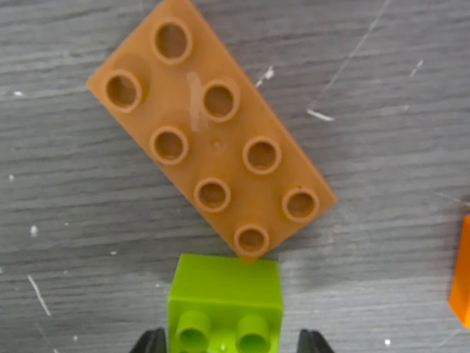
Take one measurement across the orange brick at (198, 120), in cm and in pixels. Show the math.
Physical span ~ 6.1 cm
Edge pixels: (131, 33), (289, 236)
Apparent span = sqrt((289 - 131)**2 + (236 - 33)**2) = 257 px
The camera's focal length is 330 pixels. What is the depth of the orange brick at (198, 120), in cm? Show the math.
Depth = focal length * physical span / apparent span = 330 * 6.1 / 257 = 7.8 cm
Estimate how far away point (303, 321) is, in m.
0.11
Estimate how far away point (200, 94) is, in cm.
7.7
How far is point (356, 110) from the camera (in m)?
0.09
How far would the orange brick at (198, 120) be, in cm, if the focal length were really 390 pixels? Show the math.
Depth = focal length * physical span / apparent span = 390 * 6.1 / 257 = 9.3 cm
